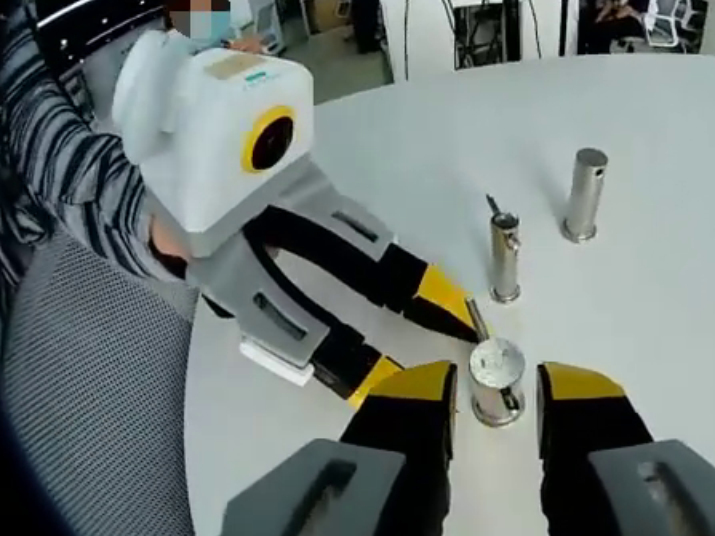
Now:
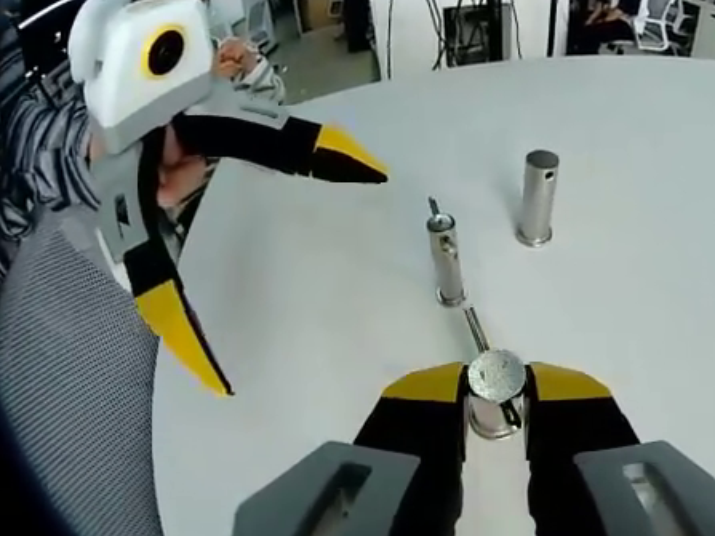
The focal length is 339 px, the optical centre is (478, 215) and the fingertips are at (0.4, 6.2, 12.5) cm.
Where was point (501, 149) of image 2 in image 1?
[535, 146]
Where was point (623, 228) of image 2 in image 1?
[661, 223]
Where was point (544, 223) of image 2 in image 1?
[590, 219]
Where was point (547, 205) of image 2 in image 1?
[594, 202]
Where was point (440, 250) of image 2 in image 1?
[504, 247]
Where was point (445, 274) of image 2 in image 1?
[501, 271]
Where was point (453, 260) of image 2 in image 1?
[513, 256]
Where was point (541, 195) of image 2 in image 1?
[590, 192]
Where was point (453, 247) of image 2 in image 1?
[516, 243]
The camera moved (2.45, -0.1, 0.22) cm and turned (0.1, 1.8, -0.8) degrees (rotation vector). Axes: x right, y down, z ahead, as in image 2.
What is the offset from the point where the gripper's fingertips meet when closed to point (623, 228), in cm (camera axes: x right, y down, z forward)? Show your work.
Same point in image 1: (661, 223)
Lens distortion: too large to triangulate
Estimated depth ≈ 23.7 cm
Right of the camera ≈ 10.8 cm
Down from the camera ≈ 0.9 cm
From the fingertips = (right, down, depth) - fingertips = (10.8, 0.9, 23.7) - (0.4, 6.2, 12.5) = (10.4, -5.3, 11.2) cm
Is that point where the fingertips would close? no
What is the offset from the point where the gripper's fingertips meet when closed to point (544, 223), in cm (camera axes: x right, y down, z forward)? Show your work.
Same point in image 1: (590, 219)
Lens distortion: too large to triangulate
Estimated depth ≈ 21.6 cm
Right of the camera = (x - centre x) × depth / focal length = (544 - 478) × 21.6 / 339 = 4.2 cm
Down from the camera = (y - centre y) × depth / focal length = (223 - 215) × 21.6 / 339 = 0.5 cm
From the fingertips = (right, down, depth) - fingertips = (4.2, 0.5, 21.6) - (0.4, 6.2, 12.5) = (3.8, -5.7, 9.1) cm
Is that point where the fingertips would close? no
